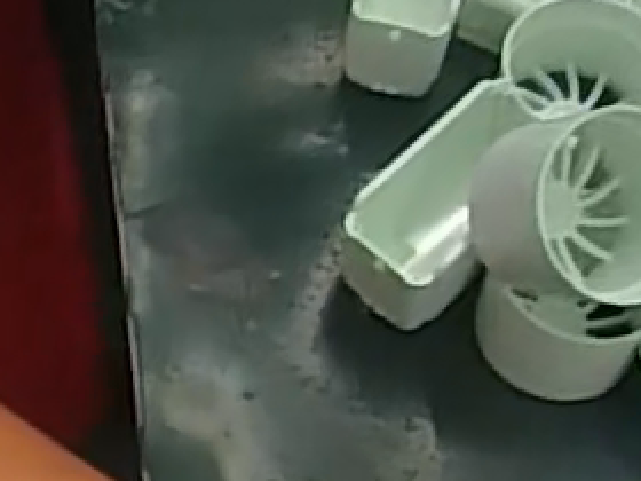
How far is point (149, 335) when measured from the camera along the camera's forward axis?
0.326m

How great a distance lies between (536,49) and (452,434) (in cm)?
10.0

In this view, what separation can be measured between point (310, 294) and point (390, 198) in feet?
0.105

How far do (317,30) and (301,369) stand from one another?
0.109 meters

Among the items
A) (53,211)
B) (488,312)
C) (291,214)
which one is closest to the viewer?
(488,312)

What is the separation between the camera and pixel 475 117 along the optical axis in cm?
32.9

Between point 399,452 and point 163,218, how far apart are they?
3.33 inches

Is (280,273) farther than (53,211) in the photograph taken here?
No

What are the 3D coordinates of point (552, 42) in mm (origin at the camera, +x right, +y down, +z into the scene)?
(58, -49, 345)

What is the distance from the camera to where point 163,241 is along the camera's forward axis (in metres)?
0.338

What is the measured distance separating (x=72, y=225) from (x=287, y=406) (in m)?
0.495

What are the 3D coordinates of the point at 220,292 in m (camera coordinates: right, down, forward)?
(-0.025, 0.013, 0.332)

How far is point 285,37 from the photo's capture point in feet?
1.255

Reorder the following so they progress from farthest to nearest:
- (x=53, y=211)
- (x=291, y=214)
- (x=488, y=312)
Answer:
(x=53, y=211) → (x=291, y=214) → (x=488, y=312)

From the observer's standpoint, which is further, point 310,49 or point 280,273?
point 310,49

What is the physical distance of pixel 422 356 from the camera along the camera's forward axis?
346mm

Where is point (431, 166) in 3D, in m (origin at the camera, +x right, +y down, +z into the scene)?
(0.026, -0.018, 0.325)

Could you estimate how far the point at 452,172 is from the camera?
1.096 feet

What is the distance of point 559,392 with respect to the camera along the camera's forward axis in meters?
0.322

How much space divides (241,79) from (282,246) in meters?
0.057

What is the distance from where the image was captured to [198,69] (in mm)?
373

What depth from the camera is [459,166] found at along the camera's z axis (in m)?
0.334

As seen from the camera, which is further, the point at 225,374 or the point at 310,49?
the point at 310,49
